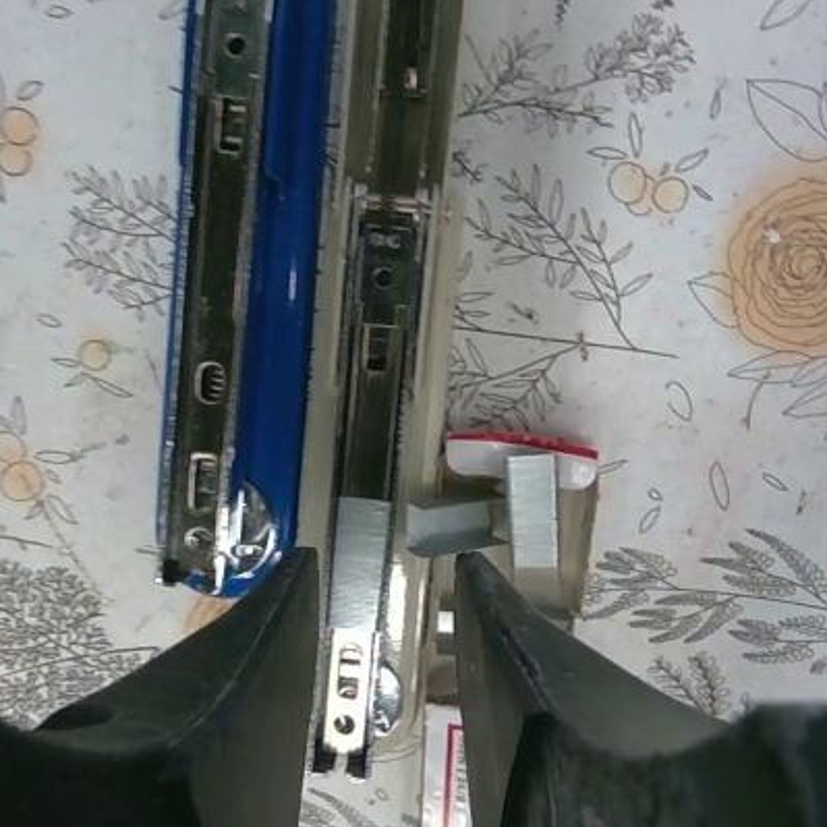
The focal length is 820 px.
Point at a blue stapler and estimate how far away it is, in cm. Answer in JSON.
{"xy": [260, 17], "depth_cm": 16.5}
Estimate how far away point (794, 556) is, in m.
0.21
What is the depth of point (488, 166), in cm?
19.4
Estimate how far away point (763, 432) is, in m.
0.20
